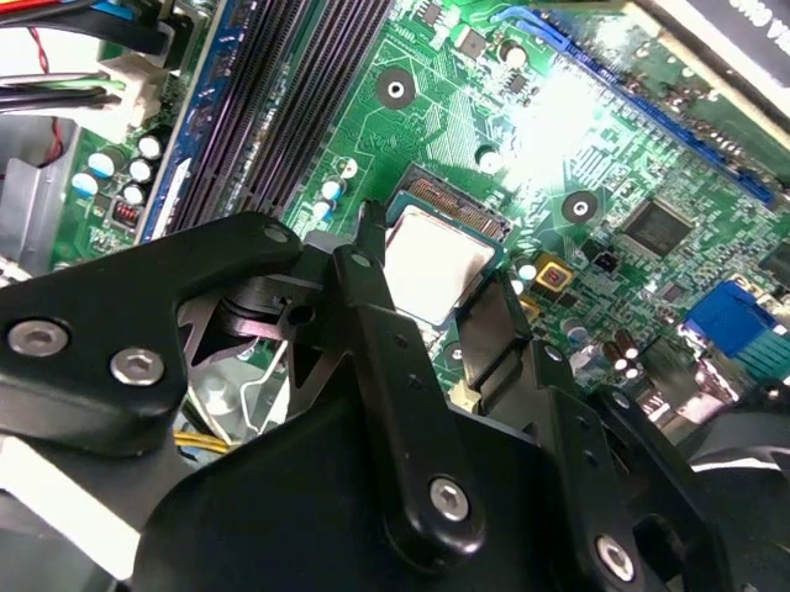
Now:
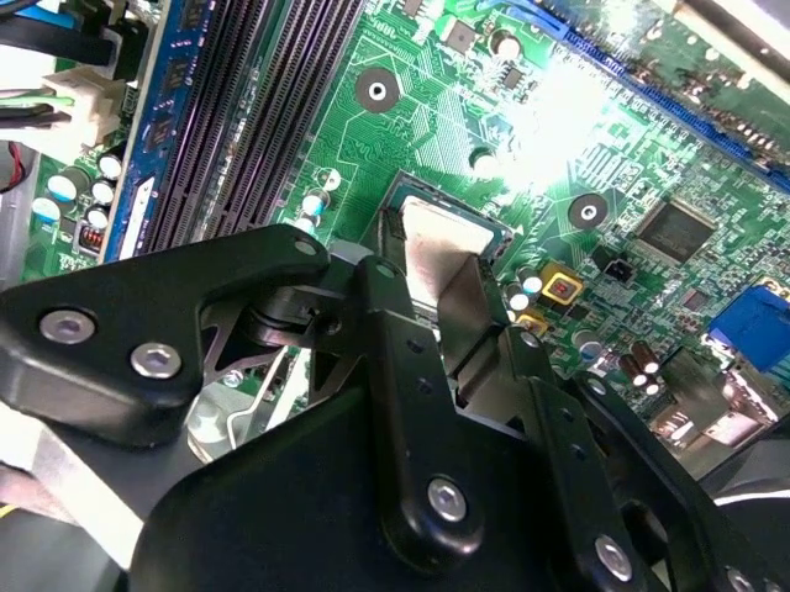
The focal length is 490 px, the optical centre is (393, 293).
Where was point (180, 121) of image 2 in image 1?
[216, 108]
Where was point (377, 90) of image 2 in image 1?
[395, 89]
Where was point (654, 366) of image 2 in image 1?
[634, 352]
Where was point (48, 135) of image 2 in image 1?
[99, 115]
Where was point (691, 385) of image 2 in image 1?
[667, 371]
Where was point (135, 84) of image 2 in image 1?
[177, 72]
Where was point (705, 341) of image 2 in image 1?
[681, 331]
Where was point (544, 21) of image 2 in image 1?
[549, 34]
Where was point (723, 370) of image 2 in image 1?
[697, 359]
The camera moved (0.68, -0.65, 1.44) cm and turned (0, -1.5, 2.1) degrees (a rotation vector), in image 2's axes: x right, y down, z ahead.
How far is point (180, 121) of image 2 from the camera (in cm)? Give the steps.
Match in image 1: (216, 108)
Lens distortion: small
With the camera's turn undone = (216, 108) rotated by (0, 1.5, -2.1) degrees = (224, 116)
Disparity in x = 224 - 180 = 44 px
Pixels from centre = 224 - 393 = -169 px
Depth = (focal length × move right - pixels from centre × move ahead) / disparity = (490 × 0.68 - (-169) × 1.44) / 44 = (333.2 - (-243.36)) / 44 = 576.56 / 44 = 13.1 cm
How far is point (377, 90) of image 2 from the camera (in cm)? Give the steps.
Match in image 1: (395, 89)
Lens distortion: small
With the camera's turn undone = (395, 89) rotated by (0, 1.5, -2.1) degrees = (400, 89)
Disparity in x = 400 - 377 = 23 px
Pixels from centre = 400 - 393 = 7 px
Depth = (focal length × move right - pixels from centre × move ahead) / disparity = (490 × 0.68 - 7 × 1.44) / 23 = (333.2 - 10.08) / 23 = 323.12 / 23 = 14.0 cm
